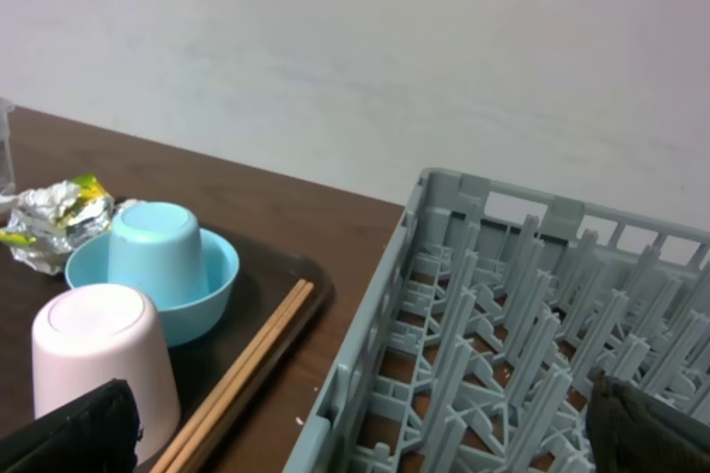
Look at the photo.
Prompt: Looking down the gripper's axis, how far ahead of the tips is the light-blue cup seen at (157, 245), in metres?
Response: 0.197 m

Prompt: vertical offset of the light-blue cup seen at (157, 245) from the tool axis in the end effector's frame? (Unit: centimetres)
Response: down by 4.8 cm

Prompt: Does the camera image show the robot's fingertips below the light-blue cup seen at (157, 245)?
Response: yes

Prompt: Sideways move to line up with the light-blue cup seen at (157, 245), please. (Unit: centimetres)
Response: left by 12.7 cm

